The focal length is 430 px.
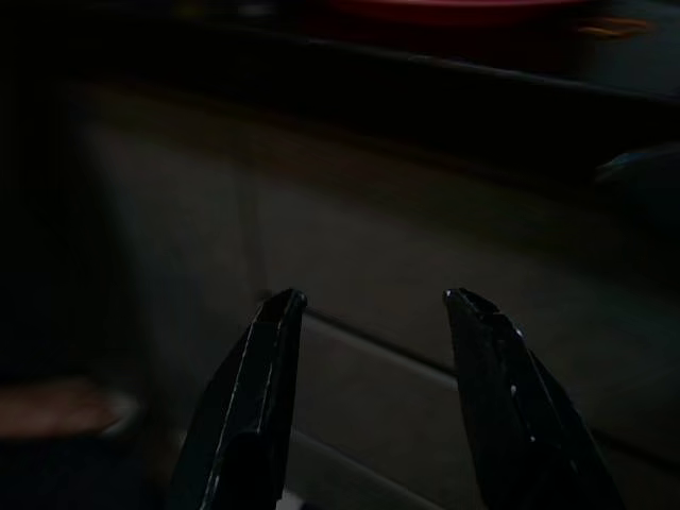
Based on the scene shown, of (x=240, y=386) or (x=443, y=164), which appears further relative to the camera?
(x=443, y=164)

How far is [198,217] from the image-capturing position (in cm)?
41.9

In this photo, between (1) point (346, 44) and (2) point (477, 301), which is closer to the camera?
(2) point (477, 301)

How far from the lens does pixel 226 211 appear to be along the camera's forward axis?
15.64 inches

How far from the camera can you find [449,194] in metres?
0.284

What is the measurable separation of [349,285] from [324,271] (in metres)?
0.025

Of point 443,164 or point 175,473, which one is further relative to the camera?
point 443,164

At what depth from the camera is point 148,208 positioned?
446 mm

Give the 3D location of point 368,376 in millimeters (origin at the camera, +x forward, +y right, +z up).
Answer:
(441, 25, -127)

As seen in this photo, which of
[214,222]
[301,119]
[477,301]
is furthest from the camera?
[214,222]

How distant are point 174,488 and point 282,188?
0.303m

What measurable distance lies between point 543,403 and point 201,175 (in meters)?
0.363

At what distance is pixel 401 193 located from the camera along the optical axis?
301 millimetres

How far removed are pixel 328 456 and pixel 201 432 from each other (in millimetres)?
571

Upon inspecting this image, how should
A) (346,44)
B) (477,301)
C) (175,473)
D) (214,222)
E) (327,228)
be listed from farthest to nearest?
1. (214,222)
2. (327,228)
3. (346,44)
4. (477,301)
5. (175,473)

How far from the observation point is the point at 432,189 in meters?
0.287

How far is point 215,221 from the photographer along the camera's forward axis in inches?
16.23

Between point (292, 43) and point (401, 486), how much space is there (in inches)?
20.42

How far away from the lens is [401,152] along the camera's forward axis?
28.3cm

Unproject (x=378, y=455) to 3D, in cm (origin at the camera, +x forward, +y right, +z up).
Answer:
(52.1, 4.2, -24.7)

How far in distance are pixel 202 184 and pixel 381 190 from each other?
177 millimetres

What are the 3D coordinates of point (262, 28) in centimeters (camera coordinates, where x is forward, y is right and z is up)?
(26.4, -5.0, 13.9)

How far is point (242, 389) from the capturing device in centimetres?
7.3
